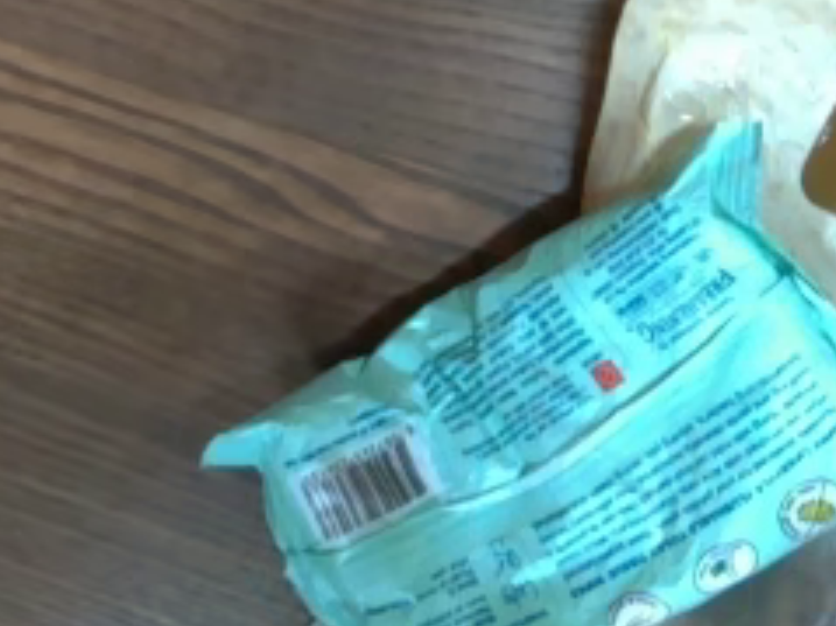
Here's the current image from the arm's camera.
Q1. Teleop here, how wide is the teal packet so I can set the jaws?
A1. 7cm

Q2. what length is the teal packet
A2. 11cm

